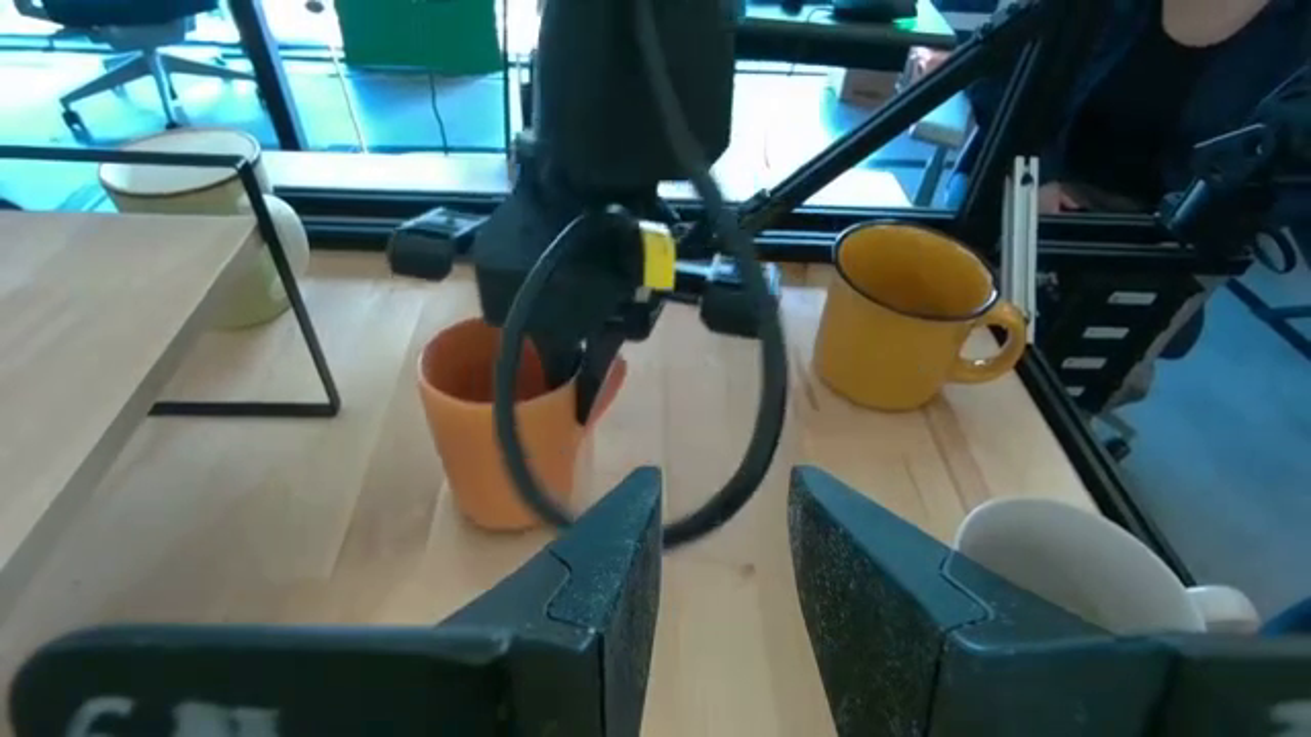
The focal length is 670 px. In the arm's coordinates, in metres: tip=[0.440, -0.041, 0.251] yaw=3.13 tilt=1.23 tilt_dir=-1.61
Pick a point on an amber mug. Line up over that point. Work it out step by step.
Amber mug: at (457, 361)
Spot straight below the gripper: below the image
Offset right in the image ≈ -0.111 m
Offset up in the image ≈ 0.211 m
Image right, in the arm's axes = (cos(yaw), sin(yaw)) = (cos(3.13), sin(3.13)) = (-1.000, 0.012)
Image up, in the arm's axes = (-sin(yaw), cos(yaw)) = (-0.012, -1.000)
Move = offset right * image right + offset up * image up = -0.111 * (-1.000, 0.012) + 0.211 * (-0.012, -1.000) = (0.108, -0.212) m
Target = tip + move = (0.440, -0.041) + (0.108, -0.212) = (0.548, -0.253) m
Distance to move = sqrt(0.108^2 + (-0.212)^2) = 0.238 m
Lined up already (within 0.02 m)? 0.238 >= 0.02, so no
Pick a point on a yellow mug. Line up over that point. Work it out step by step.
Yellow mug: at (912, 289)
Spot straight below the gripper: below the image
Offset right in the image ≈ 0.189 m
Offset up in the image ≈ 0.347 m
Image right, in the arm's axes = (cos(yaw), sin(yaw)) = (cos(3.13), sin(3.13)) = (-1.000, 0.012)
Image up, in the arm's axes = (-sin(yaw), cos(yaw)) = (-0.012, -1.000)
Move = offset right * image right + offset up * image up = 0.189 * (-1.000, 0.012) + 0.347 * (-0.012, -1.000) = (-0.193, -0.345) m
Target = tip + move = (0.440, -0.041) + (-0.193, -0.345) = (0.247, -0.386) m
Distance to move = sqrt((-0.193)^2 + (-0.345)^2) = 0.395 m
Lined up already (within 0.02 m)? 0.395 >= 0.02, so no
